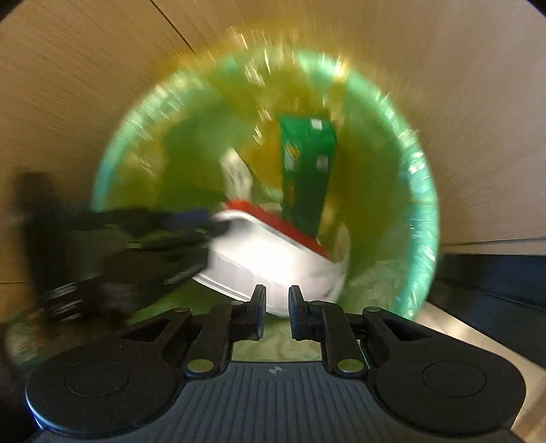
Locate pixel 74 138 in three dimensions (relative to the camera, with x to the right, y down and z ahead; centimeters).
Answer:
(-21.3, -9.9, 19.3)

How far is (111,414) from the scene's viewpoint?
0.033 m

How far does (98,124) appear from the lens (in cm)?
20.5

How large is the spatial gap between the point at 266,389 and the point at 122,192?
231 mm

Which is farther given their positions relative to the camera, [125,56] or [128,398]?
[125,56]

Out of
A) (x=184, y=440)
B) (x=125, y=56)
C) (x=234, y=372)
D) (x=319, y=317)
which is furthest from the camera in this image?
(x=125, y=56)

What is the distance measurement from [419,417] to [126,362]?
69 mm

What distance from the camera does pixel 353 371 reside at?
5.1 centimetres

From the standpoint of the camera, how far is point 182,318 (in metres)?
0.076

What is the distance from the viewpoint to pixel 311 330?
3.44 inches

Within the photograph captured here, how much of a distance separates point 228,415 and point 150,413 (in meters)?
0.016

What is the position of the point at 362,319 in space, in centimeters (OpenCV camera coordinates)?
(3.1, 3.1, 8.2)

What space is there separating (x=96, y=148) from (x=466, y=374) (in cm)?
33.5

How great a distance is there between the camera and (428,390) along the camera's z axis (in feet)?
0.138

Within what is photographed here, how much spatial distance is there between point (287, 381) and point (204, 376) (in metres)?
0.019

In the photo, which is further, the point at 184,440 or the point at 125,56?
the point at 125,56

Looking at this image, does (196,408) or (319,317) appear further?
(319,317)

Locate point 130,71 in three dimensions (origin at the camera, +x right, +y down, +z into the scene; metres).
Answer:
(-0.144, -0.160, 0.185)

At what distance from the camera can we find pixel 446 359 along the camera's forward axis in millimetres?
49

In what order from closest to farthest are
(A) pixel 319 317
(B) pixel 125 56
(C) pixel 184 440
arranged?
(C) pixel 184 440 < (A) pixel 319 317 < (B) pixel 125 56

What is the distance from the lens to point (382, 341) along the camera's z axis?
0.209 feet

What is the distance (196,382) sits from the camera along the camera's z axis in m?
0.048
